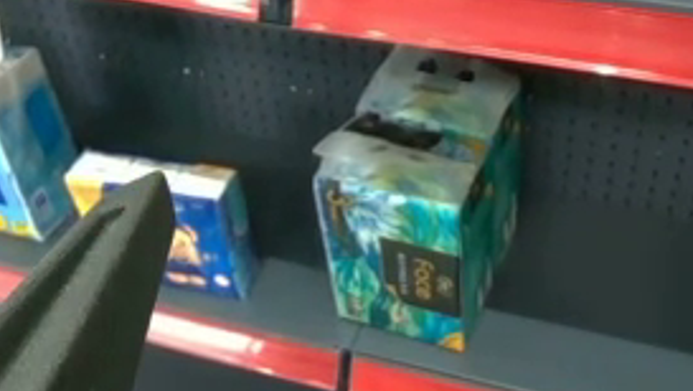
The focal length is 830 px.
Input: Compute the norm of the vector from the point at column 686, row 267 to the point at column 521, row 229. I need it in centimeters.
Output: about 17.1 centimetres
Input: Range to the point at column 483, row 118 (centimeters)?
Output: about 71.6 centimetres
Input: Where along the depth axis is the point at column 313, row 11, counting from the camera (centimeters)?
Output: about 52.3 centimetres
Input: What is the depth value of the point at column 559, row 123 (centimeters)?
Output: about 84.7 centimetres
